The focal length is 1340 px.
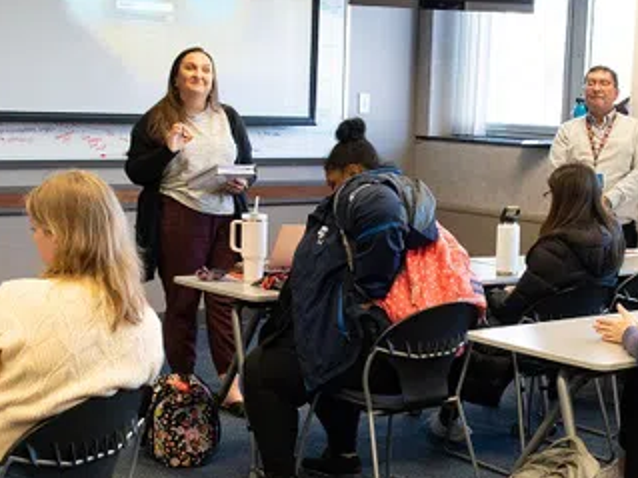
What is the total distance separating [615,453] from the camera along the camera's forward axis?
525 centimetres

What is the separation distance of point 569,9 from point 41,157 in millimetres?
3295

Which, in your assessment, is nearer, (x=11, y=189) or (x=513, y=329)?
(x=513, y=329)

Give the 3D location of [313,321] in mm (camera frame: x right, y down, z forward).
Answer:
(-19, 262, 4259)

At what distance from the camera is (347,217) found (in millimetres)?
4199

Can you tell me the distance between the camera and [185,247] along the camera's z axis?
5927 mm

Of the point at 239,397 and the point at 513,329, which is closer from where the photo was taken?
the point at 513,329

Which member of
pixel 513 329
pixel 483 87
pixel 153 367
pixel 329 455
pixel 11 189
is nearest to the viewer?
pixel 153 367

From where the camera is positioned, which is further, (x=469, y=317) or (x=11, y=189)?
(x=11, y=189)

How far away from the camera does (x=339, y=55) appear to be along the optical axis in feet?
27.6

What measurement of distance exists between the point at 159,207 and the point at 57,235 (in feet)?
9.55

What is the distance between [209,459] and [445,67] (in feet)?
14.7

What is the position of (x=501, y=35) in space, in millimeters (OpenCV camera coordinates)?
(1160, -1293, 8596)

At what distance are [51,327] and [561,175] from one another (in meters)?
2.22

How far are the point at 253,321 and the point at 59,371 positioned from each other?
210cm

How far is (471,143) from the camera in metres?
8.46

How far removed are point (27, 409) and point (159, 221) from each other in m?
3.06

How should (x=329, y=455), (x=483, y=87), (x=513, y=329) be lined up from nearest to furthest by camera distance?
(x=513, y=329)
(x=329, y=455)
(x=483, y=87)

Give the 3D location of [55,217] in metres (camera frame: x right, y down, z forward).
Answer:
(-0.58, -0.05, 3.00)

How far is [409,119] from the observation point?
8.88 meters

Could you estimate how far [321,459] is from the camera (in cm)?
490

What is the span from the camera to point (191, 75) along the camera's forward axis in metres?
5.68

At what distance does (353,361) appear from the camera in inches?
167
